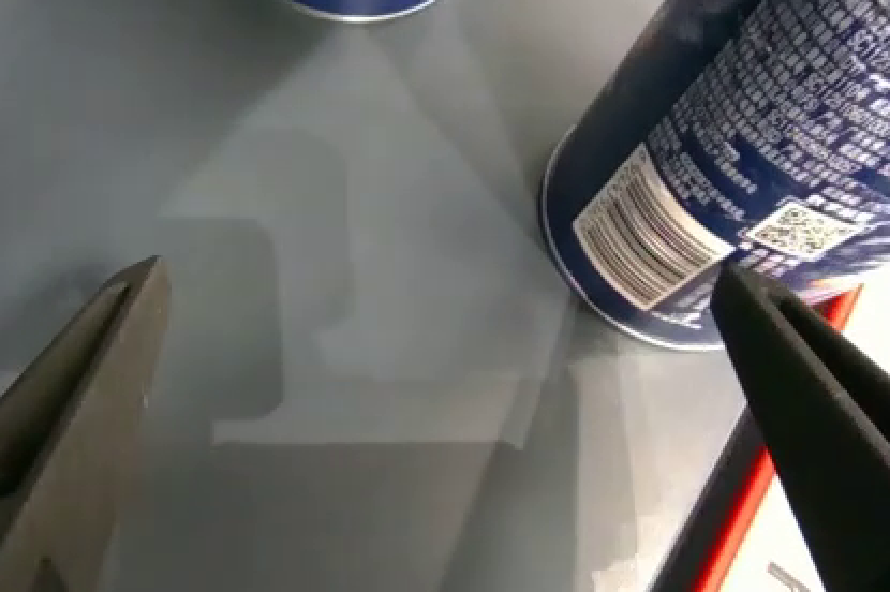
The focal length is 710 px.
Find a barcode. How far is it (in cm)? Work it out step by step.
Pixel: (648, 247)
Opposite edges: (603, 187), (686, 283)
Apparent size = √((686 − 603)² + (283 − 187)²) = 127 px
True size ≈ 2.4 cm
Depth = focal length × true size ÷ apparent size = 710 × 2.4 ÷ 127 = 13.4 cm
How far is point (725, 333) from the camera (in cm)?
12.1
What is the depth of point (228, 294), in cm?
15.3
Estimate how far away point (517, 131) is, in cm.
17.4
